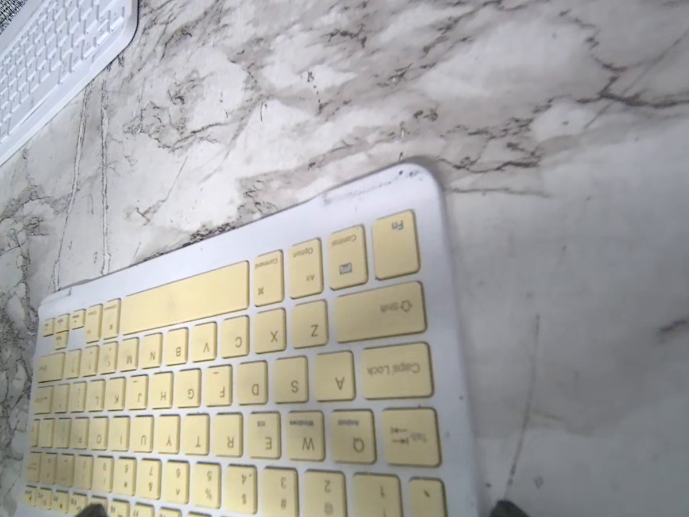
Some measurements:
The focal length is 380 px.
**Not the length, the width: how wide is the pale yellow keypad @ (396, 230) in centimetres?**
The span of the pale yellow keypad @ (396, 230) from edge to edge is 1.3 cm.

**What's the distance to the pale yellow keypad @ (396, 230) from the camera position in centimetres?**
The pale yellow keypad @ (396, 230) is at a depth of 12.0 cm.

